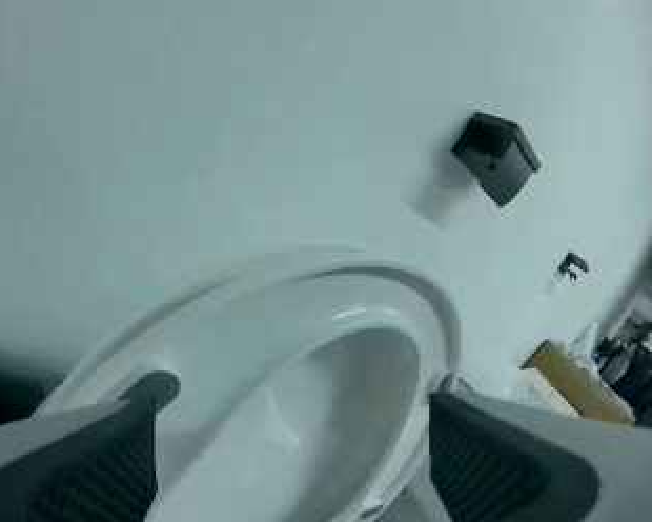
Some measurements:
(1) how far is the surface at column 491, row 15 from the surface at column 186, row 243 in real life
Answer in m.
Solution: 0.702 metres
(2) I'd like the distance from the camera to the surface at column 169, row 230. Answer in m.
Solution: 0.440 metres
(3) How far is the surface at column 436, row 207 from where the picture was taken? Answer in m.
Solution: 0.697 metres
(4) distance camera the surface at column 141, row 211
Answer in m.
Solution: 0.405 metres
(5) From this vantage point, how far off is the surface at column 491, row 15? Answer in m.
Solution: 0.486 metres
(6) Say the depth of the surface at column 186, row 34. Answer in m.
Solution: 0.313 metres
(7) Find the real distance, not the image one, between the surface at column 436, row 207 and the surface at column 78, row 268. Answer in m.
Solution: 0.701 metres
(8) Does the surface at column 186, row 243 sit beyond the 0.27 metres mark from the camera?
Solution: yes
